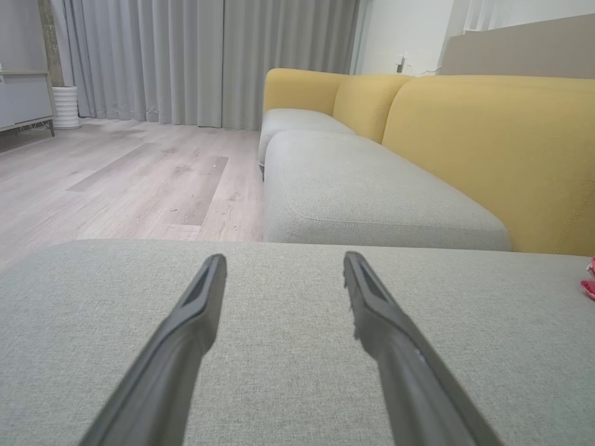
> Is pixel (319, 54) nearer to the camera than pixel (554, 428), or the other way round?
pixel (554, 428)
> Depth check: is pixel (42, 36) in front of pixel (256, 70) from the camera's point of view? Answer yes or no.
yes
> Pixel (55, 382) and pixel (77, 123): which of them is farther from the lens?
pixel (77, 123)
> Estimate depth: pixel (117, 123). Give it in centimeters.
318 centimetres
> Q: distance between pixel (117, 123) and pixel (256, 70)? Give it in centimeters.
162 centimetres
